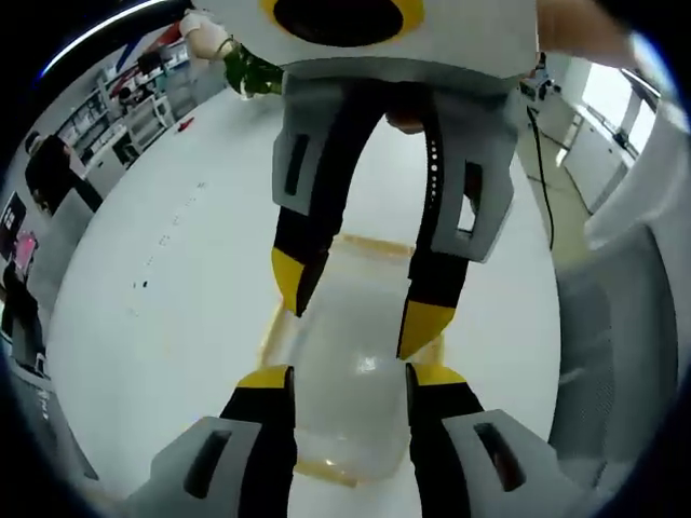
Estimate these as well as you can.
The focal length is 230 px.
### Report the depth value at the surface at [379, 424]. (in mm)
It's roughly 168 mm from the lens.

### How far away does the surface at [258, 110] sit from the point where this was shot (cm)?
Roughly 50.5 cm from the viewpoint.

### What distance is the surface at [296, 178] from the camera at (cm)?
Maybe 9.4 cm.

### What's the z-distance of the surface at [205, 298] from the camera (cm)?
The depth is 23.4 cm.

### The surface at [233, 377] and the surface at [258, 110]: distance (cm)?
64.0 cm or so.

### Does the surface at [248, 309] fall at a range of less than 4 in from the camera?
no

